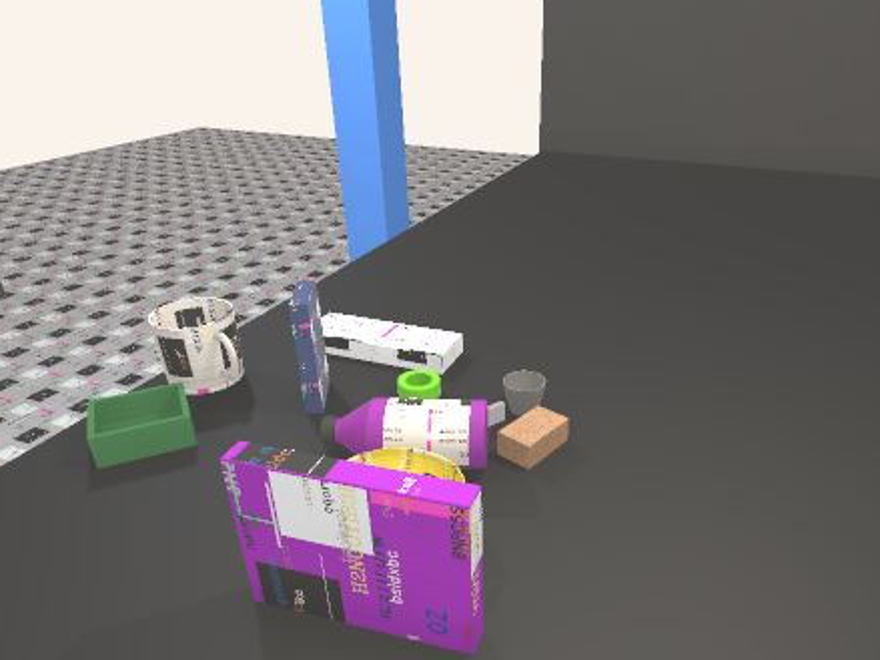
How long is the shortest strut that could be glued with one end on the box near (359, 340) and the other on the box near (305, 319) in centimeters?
6.3 cm

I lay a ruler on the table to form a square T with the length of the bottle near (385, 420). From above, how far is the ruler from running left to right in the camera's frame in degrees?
82°

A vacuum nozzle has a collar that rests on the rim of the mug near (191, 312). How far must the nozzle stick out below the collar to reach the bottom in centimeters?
8.2 cm

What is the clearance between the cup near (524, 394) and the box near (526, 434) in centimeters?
1.7 cm

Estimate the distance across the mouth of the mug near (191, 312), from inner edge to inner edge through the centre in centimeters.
8.8 cm

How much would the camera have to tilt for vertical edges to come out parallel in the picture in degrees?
25°

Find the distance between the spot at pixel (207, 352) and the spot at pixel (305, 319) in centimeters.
15.5 cm

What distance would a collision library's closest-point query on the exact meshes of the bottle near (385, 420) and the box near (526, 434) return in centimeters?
1.1 cm

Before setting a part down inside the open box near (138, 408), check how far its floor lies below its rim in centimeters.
3.0 cm

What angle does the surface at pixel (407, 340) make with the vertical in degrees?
88°

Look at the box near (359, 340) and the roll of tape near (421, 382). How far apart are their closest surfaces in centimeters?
2.7 cm

